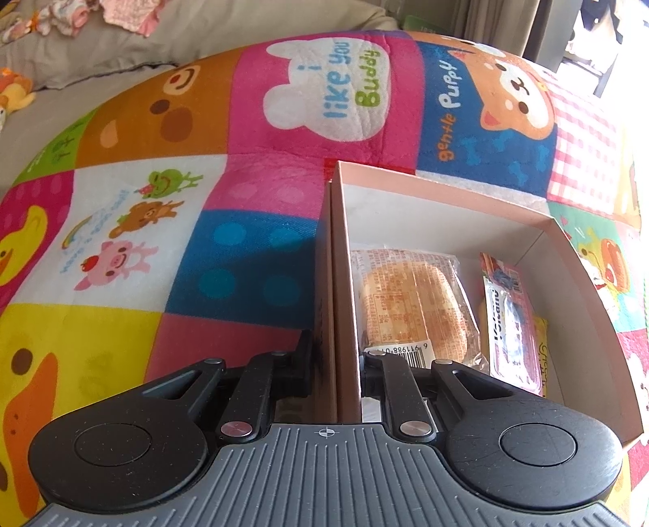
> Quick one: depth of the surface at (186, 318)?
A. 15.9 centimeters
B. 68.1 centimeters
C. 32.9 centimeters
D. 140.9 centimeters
A. 15.9 centimeters
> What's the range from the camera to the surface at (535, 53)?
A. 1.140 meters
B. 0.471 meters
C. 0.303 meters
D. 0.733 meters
B. 0.471 meters
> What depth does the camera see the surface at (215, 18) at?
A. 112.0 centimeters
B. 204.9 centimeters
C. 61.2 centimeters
C. 61.2 centimeters
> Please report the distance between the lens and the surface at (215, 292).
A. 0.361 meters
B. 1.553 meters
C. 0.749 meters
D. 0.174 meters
D. 0.174 meters
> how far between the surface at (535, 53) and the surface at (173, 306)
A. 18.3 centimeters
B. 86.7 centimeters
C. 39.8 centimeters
B. 86.7 centimeters
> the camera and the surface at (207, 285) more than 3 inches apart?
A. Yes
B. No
A. Yes
